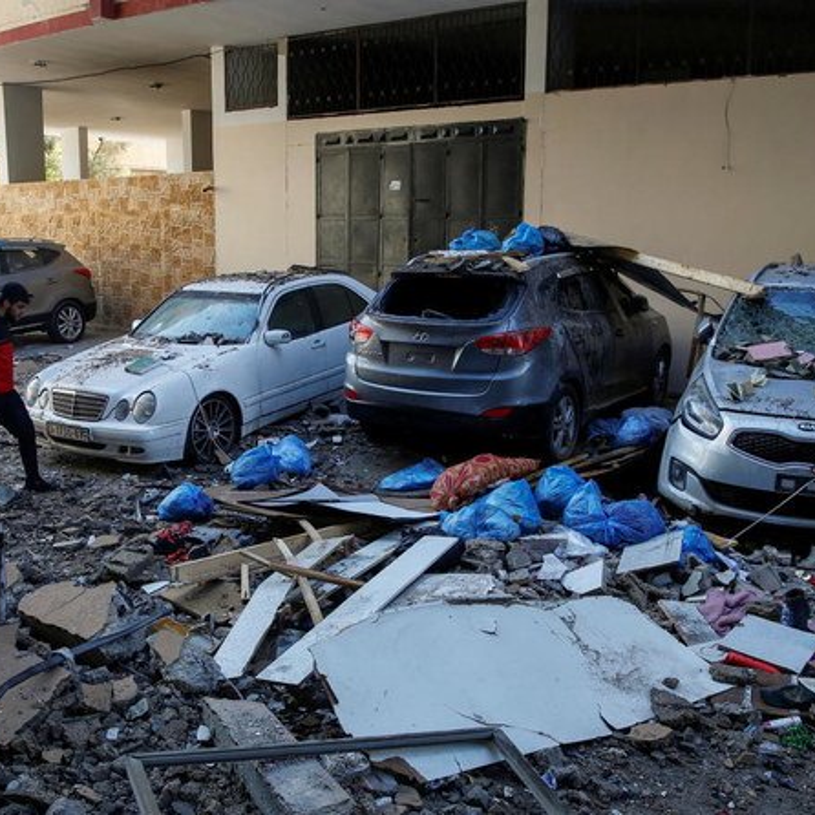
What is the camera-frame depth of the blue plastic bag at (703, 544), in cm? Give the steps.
Edges: (683, 527), (725, 568)
Physical size across the line of sight ≈ 37.2 cm
Size in pixels = √((725 − 683)² + (568 − 527)²) = 59 px
Focal length ≈ 920 px
Distance from the camera = focal length × physical size ÷ size in pixels = 920 × 37.2 ÷ 59 = 580.1 cm
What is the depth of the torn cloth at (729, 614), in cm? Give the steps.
Edges: (754, 588), (713, 630)
Physical size across the line of sight ≈ 33.6 cm
Size in pixels = √((754 − 713)² + (630 − 588)²) = 59 px
Distance from the camera = focal length × physical size ÷ size in pixels = 920 × 33.6 ÷ 59 = 523.9 cm
